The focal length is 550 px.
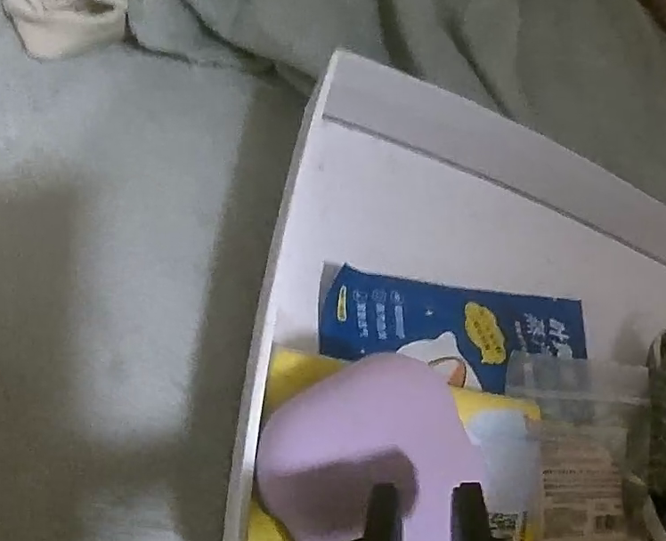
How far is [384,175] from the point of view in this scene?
23.5cm

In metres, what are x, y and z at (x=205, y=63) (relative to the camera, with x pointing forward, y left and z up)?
(0.267, 0.069, 0.109)

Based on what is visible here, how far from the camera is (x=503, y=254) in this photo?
0.239m

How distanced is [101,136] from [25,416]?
0.409ft

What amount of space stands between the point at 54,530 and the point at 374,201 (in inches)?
6.75

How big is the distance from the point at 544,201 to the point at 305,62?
0.449ft

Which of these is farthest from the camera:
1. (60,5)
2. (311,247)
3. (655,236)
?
(655,236)

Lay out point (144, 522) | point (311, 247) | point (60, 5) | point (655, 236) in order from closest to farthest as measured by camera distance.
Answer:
point (144, 522) → point (311, 247) → point (60, 5) → point (655, 236)

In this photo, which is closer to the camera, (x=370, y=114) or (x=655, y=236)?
(x=370, y=114)

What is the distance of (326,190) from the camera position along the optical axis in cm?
22.1

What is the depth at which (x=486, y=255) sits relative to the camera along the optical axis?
0.772 ft

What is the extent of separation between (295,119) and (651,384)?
21.1 cm

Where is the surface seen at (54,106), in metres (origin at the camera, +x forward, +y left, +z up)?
(0.223, 0.130, 0.079)

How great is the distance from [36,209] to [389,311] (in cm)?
14.5

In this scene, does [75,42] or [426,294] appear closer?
[426,294]

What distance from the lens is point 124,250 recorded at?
0.196 m

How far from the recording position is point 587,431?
20.0 centimetres

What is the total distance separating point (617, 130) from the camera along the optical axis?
25.4 cm

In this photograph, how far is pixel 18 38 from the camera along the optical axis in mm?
240

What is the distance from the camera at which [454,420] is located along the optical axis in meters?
0.149

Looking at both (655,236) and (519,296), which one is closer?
(519,296)

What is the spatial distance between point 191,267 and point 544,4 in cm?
20.9

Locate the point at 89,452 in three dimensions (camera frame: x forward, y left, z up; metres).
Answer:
(0.153, 0.078, -0.053)
